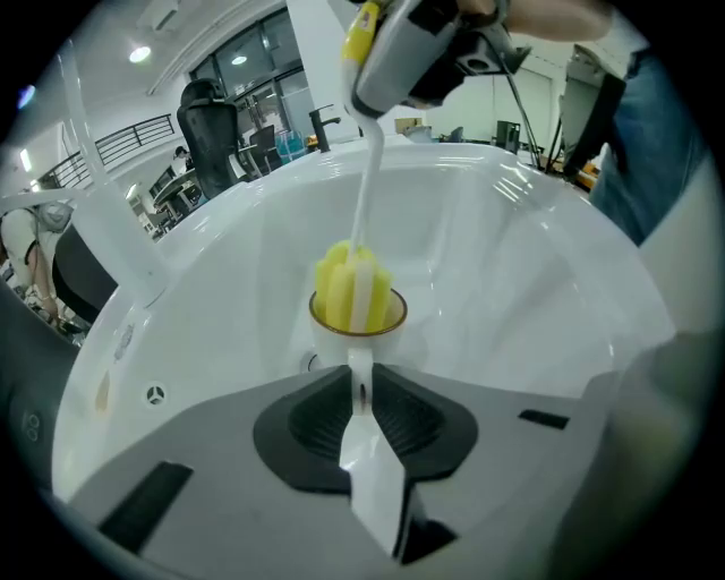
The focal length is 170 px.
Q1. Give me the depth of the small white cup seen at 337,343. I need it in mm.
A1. 120 mm.

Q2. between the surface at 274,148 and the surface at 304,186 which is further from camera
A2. The surface at 274,148.

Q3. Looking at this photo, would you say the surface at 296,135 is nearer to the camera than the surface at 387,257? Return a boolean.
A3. False

